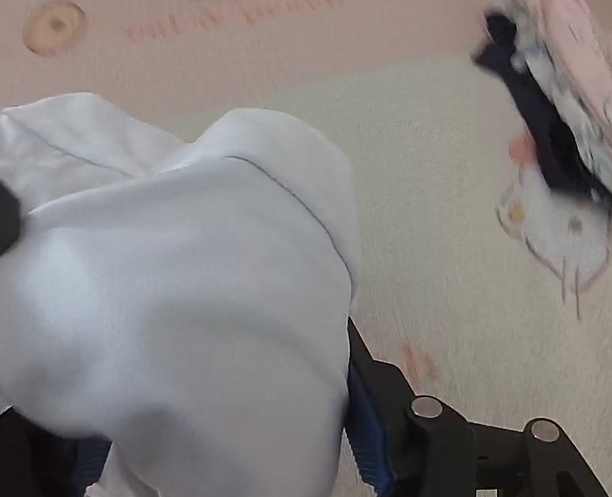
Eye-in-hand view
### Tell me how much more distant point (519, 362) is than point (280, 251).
Around 3.9 inches, I think.

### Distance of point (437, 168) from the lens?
10.2 inches from the camera.

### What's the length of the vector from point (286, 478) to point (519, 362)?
roughly 6.2 inches

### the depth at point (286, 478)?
I'd say 3.1 inches.

